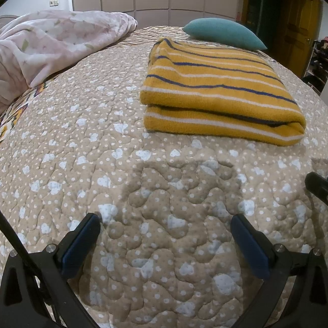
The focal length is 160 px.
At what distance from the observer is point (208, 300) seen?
70mm

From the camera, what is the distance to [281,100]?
0.13 metres

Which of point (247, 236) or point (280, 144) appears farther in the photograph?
point (280, 144)

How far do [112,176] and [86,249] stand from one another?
6.8cm

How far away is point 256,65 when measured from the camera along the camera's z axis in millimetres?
167

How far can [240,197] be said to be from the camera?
4.56 inches

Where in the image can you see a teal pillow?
(225, 34)

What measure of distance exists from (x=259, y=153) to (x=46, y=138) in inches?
10.29

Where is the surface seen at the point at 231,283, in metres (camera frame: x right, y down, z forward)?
(0.046, 0.082, 0.076)

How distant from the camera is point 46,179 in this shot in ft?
0.41

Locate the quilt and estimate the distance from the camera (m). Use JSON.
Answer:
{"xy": [71, 140], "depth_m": 0.159}

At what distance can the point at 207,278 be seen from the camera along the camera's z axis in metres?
0.08

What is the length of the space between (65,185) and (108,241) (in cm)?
6.8

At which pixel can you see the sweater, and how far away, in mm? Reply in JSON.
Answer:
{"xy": [218, 91], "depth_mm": 139}

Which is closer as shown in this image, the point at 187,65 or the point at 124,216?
the point at 124,216

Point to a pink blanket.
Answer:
(28, 50)

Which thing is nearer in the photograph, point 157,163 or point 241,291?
point 241,291

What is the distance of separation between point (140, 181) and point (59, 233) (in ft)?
0.27

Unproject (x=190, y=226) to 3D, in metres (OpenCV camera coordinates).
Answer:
(0.019, 0.045, 0.104)

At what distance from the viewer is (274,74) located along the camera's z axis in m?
0.16

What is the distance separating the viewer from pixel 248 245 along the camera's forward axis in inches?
2.87
